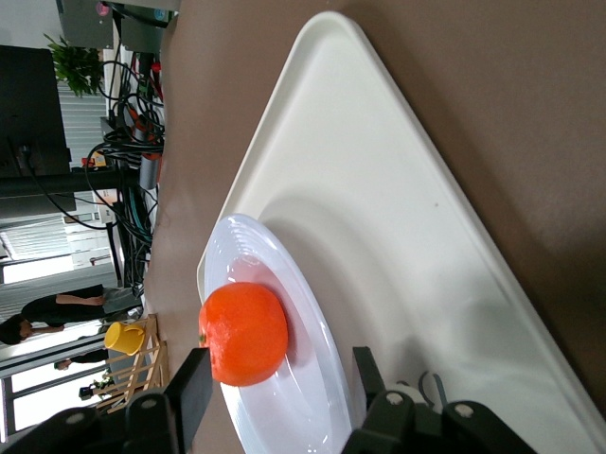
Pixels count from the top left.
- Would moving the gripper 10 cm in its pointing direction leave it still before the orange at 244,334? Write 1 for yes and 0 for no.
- 0
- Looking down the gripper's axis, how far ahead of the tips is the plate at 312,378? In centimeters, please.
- 7.1 cm
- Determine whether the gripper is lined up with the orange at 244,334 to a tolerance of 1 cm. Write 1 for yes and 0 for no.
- 0
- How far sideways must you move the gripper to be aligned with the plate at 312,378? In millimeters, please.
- 16 mm to the right
